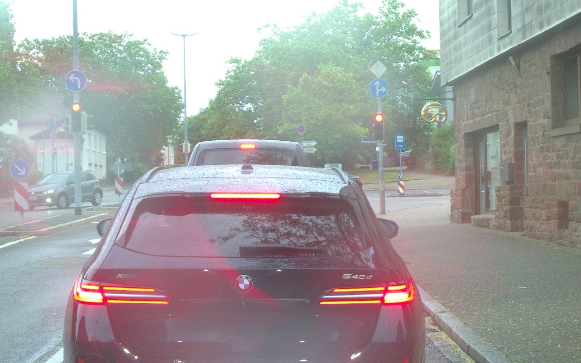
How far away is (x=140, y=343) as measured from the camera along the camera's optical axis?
5301 mm

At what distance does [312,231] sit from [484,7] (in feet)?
61.8

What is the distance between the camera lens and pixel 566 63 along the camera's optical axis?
19.0 metres

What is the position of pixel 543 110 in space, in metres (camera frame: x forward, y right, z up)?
(20.13, 4.42, 1.24)

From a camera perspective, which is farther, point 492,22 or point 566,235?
point 492,22

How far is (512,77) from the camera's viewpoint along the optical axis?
22.2 meters

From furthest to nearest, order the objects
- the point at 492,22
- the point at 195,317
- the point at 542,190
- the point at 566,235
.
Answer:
1. the point at 492,22
2. the point at 542,190
3. the point at 566,235
4. the point at 195,317

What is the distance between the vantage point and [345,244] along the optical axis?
529 cm

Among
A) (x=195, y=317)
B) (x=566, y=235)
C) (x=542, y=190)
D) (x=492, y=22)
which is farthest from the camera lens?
(x=492, y=22)

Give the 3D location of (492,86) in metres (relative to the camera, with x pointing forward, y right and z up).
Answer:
(23.97, 4.20, 1.97)

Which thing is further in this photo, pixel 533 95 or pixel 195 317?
pixel 533 95

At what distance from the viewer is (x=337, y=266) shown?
5330 mm

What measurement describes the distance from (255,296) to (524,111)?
667 inches

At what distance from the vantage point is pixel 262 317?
5.28 metres

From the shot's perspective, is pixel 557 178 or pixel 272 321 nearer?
pixel 272 321

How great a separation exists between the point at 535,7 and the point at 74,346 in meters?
15.6

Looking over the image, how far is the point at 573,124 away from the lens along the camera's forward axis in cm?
1894

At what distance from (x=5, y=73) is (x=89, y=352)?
53.5 metres

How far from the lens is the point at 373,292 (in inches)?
211

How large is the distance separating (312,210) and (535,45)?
15.9 metres

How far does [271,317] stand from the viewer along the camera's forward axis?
17.3 feet

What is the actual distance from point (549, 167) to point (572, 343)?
11.0 meters

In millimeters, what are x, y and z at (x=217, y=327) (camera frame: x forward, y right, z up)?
(5317, -339, -671)
